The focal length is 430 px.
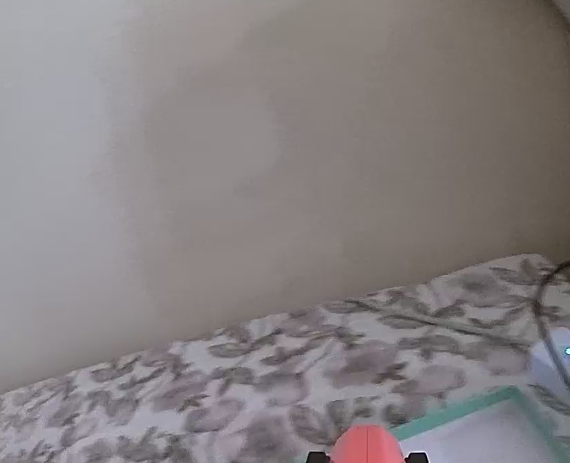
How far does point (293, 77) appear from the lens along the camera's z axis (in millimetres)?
471

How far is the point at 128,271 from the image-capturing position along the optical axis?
22.55 inches

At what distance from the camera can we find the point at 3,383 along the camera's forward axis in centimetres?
66.5

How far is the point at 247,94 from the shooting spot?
483 mm

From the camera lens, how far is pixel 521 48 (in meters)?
0.425

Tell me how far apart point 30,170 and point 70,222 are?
104 mm

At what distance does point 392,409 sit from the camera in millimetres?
319

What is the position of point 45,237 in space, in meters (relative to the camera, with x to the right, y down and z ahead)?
(-0.354, -0.016, 0.564)

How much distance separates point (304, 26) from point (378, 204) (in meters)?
0.236

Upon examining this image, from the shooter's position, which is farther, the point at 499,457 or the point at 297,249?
the point at 297,249

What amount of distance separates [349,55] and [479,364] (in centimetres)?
35.8

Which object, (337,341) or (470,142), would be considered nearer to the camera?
(337,341)

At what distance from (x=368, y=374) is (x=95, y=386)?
0.393 meters

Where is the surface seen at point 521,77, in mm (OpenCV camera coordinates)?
(267, -208, 439)

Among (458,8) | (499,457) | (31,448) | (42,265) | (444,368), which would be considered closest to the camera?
(499,457)

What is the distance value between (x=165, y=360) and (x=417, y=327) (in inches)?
12.66

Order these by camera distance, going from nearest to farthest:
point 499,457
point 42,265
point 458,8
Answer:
point 499,457, point 458,8, point 42,265

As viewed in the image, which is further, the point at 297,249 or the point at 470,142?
the point at 297,249

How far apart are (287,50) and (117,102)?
0.212m

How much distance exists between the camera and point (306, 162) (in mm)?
506

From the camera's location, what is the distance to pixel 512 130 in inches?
18.27

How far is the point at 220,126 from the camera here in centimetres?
49.9

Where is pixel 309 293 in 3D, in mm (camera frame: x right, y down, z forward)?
(32, 82, 561)
